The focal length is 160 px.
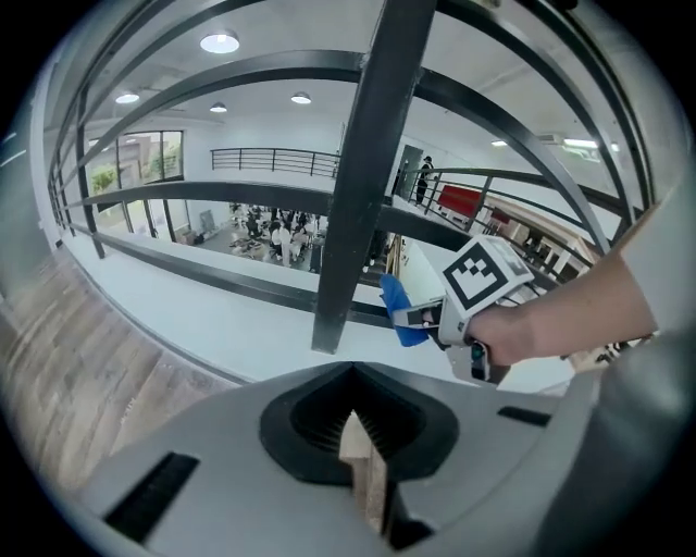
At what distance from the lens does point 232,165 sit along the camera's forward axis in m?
4.974

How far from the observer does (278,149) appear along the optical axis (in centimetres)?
471.6

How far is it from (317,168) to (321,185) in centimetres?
66.2

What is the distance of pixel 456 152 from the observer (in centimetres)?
426.5

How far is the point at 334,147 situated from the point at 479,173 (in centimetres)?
548.0

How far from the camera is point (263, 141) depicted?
469.1 cm

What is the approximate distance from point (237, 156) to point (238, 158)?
0.221 meters

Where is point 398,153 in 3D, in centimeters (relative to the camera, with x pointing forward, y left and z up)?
(599.7, -205.4, 545.2)

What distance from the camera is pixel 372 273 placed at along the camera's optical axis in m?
4.367

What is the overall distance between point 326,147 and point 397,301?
22.442 ft

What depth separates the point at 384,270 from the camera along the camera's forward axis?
4443 mm

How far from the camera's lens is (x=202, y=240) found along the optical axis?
5448 millimetres

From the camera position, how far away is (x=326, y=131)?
4.678 m

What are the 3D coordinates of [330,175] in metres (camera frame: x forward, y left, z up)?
(5.308, 0.762, 3.713)

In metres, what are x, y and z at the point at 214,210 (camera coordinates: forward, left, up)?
(6.013, 6.339, 3.187)

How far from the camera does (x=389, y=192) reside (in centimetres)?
624.1
